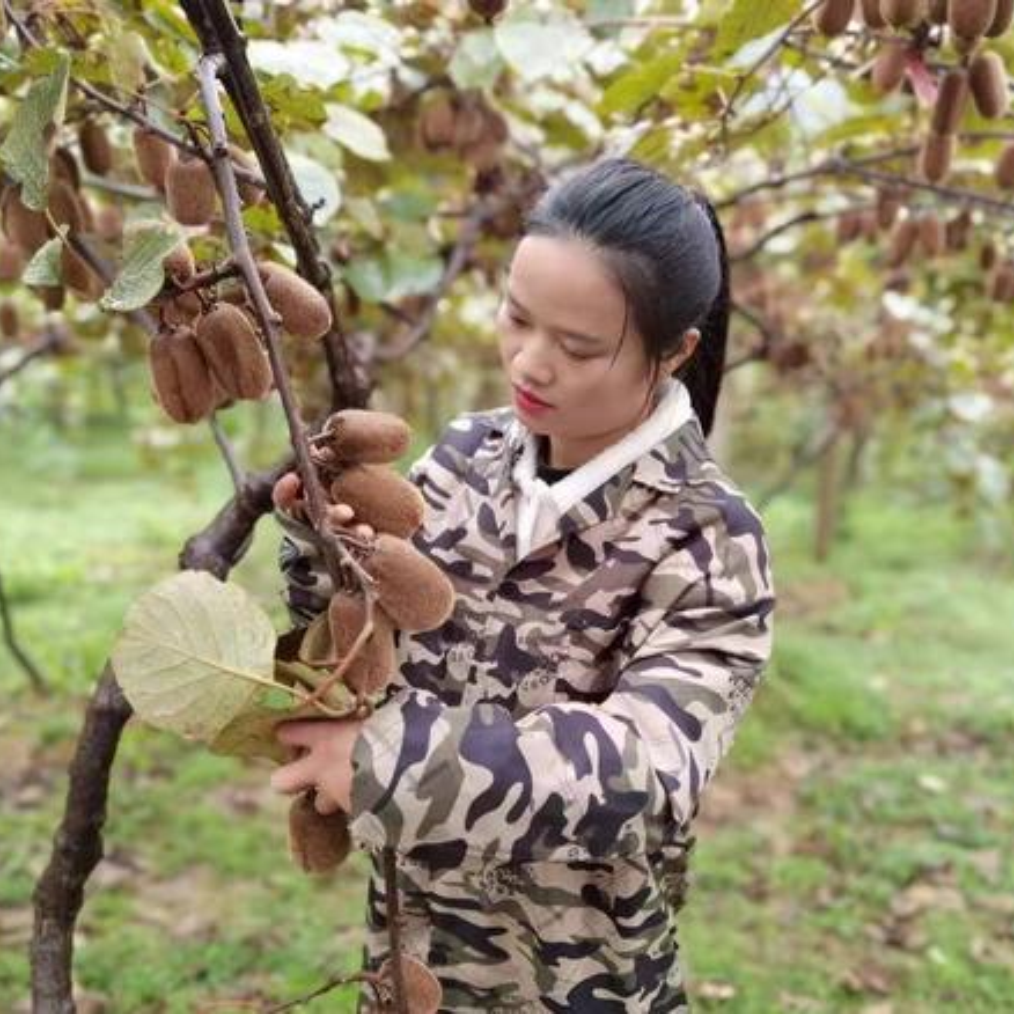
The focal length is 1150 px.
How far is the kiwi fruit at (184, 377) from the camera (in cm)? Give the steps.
Edges: (162, 331), (198, 422)
Real size ~ 6.3 cm
Apparent size = sqrt((198 - 162)**2 + (422 - 331)**2) = 98 px
Depth = focal length * real size / apparent size = 1150 * 6.3 / 98 = 73.9 cm
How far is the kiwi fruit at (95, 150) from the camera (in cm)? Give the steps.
Edges: (89, 119), (101, 175)
Real size ~ 6.2 cm
Apparent size = sqrt((101 - 89)**2 + (175 - 119)**2) = 57 px
Depth = focal length * real size / apparent size = 1150 * 6.2 / 57 = 125.1 cm
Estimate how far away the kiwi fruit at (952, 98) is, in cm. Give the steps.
Edges: (957, 69), (943, 134)
Real size ~ 7.3 cm
Apparent size = sqrt((957 - 943)**2 + (134 - 69)**2) = 66 px
Depth = focal length * real size / apparent size = 1150 * 7.3 / 66 = 127.2 cm
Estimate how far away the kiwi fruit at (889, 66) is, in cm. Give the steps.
Edges: (899, 39), (882, 94)
Real size ~ 5.9 cm
Apparent size = sqrt((899 - 882)**2 + (94 - 39)**2) = 58 px
Depth = focal length * real size / apparent size = 1150 * 5.9 / 58 = 117.0 cm
